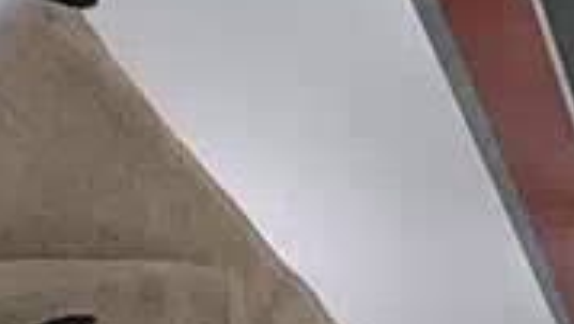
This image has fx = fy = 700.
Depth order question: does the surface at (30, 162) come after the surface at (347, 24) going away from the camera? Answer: No
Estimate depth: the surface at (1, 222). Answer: 29.0cm
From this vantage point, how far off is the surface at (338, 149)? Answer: 46.4cm
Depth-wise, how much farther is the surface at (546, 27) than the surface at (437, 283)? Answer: 263.0cm
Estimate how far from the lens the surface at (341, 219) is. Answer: 46.0cm
